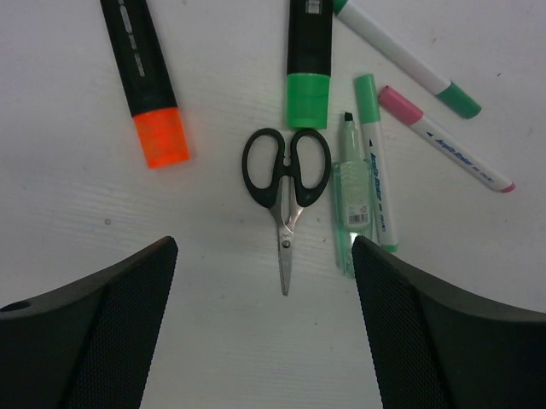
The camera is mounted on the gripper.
Input: The orange highlighter located at (133, 37): still ahead of the fingertips after they advance 30 centimetres in the direction they face? Reply YES or NO.
Output: NO.
Input: What's the straight-line gap from fingertip to the black-handled scissors located at (268, 196)? Roughly is fine. Say it as you would aloud.
Output: Eight centimetres.
Input: Along the tool's pointing axis, how far past the tip is the green highlighter located at (353, 189)? Roughly is fine. Say it as you would aloud.
Output: Seven centimetres.
Input: Side offset from my fingertips to the orange highlighter located at (133, 37)? Roughly is fine. Say it as you would aloud.
Output: Left by seven centimetres.
Input: How far sideways must you move the gripper to be aligned with the green highlighter located at (353, 189)? Roughly is fine. Say it as you would aloud.
Output: Right by six centimetres.
